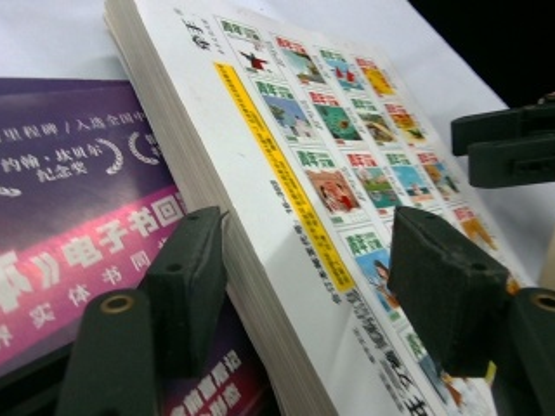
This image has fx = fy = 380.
**Question:** How far into the scene is point (248, 203), counting from the camera? Measure in millimetres. Return JSON.
**Answer:** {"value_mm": 121}

**Question:** What is the distance between point (85, 281) and point (292, 221), measured point to point? Measure in millimetres. Return JSON.
**Answer:** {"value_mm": 65}

**Question:** How far off is point (422, 221) from point (228, 342)? Measure in millimetres. Return JSON.
**Answer:** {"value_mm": 69}

**Question:** Estimate the camera's range to point (410, 389). Measure in millimetres. Return JSON.
**Answer:** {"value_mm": 122}

**Question:** Estimate the camera's range to point (422, 221). Measure in millimetres. Return JSON.
**Answer:** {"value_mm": 89}

**Question:** If I'm looking through this camera, how far away is point (84, 219)? Measure in millimetres. Return JSON.
**Answer:** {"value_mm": 113}

**Question:** Tell me which of point (292, 221) and point (85, 281) is more distant from the lens. Return JSON.
**Answer:** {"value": "point (292, 221)"}

**Question:** Point (228, 342) — depth? Measure in millimetres. Return JSON.
**Answer:** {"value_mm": 117}

